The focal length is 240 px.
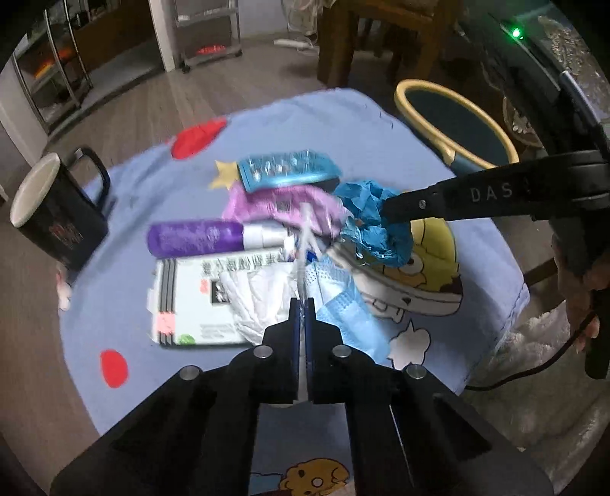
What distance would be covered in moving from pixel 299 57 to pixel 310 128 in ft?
3.588

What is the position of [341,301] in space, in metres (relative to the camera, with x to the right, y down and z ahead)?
(0.026, 0.035, 0.155)

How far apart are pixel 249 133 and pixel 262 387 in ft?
0.945

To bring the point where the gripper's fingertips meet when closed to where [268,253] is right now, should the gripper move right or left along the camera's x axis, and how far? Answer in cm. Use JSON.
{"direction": "left", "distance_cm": 2.6}

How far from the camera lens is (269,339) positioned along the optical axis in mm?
90

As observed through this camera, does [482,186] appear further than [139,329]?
No

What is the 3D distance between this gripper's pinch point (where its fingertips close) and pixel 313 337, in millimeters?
40

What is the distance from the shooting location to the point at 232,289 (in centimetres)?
14.2

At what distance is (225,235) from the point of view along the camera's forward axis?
0.186 meters

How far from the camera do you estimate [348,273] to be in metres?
0.168

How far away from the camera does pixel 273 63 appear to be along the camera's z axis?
888mm

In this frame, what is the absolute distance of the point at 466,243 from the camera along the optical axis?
217 millimetres

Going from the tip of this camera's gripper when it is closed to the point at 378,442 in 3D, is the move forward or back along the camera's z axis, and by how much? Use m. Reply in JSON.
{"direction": "back", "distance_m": 0.090}

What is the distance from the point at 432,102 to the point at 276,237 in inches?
18.20

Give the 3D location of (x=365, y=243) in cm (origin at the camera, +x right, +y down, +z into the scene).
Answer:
(4.8, -0.5, 17.3)

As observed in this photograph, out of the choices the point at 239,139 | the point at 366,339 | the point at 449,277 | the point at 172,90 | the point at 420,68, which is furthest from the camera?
the point at 172,90

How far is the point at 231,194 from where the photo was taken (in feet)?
0.734

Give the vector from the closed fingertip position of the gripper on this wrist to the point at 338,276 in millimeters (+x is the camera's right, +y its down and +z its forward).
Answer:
(26, -16, 33)

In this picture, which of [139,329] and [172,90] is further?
[172,90]

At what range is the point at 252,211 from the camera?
8.49 inches

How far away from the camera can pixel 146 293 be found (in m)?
0.177

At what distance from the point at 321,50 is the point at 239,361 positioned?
101.1cm

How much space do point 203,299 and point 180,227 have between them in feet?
0.211

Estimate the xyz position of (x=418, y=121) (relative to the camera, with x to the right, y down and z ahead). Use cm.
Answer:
(16.5, -18.2, 27.0)

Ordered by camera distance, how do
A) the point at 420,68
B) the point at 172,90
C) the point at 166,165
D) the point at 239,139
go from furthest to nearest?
the point at 172,90
the point at 420,68
the point at 239,139
the point at 166,165

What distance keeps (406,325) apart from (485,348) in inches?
3.86
